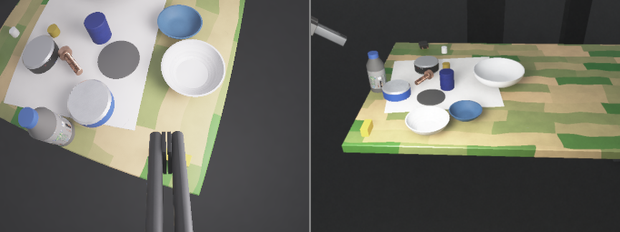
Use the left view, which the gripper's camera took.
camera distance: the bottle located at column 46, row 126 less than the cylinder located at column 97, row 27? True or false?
True
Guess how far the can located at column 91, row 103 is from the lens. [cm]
36.6 cm
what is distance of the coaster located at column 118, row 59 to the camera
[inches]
16.5 in
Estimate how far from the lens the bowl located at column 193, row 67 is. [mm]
407 mm
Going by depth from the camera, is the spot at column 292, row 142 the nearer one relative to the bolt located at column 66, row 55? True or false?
False
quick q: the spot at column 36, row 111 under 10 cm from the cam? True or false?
False
